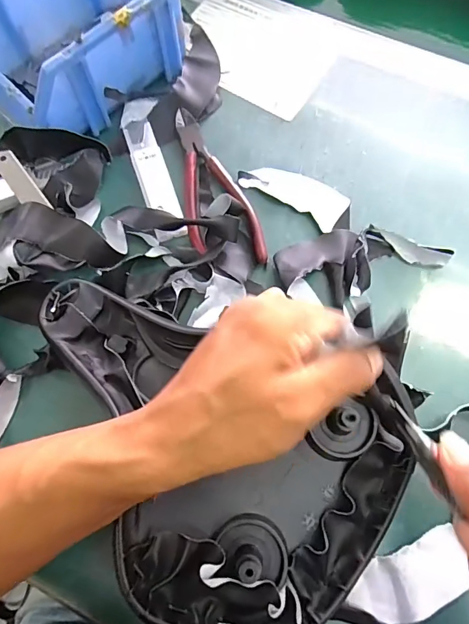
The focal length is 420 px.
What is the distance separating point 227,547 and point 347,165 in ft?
1.008

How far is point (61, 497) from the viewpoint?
0.180 metres

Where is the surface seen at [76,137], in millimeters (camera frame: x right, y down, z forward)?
(-132, -146, 350)

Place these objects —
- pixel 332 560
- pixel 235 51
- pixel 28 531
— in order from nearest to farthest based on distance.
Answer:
pixel 28 531 < pixel 332 560 < pixel 235 51

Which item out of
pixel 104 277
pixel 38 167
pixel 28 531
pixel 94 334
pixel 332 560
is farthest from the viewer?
pixel 38 167

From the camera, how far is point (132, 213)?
1.075ft

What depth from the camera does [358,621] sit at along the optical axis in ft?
0.814

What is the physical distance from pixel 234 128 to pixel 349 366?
0.281 metres

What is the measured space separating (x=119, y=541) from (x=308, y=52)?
43.9 centimetres

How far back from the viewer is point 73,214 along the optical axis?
0.336 m

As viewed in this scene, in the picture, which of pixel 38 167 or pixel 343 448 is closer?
pixel 343 448

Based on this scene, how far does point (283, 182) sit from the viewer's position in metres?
0.351

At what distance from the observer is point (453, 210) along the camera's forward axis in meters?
0.346

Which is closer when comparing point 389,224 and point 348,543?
point 348,543

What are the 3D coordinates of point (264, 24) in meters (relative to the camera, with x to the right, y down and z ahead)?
(0.030, -0.292, 0.424)

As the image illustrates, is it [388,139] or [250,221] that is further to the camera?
[388,139]

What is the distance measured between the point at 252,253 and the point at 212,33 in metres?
0.244

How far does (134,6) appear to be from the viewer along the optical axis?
0.316m

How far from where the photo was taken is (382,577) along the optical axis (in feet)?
0.853

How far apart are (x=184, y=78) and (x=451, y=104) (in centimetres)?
24.9

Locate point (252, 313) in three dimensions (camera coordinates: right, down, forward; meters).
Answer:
(0.008, 0.001, 0.180)

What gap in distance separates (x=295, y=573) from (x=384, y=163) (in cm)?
32.1

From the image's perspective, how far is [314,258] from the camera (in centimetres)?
32.2
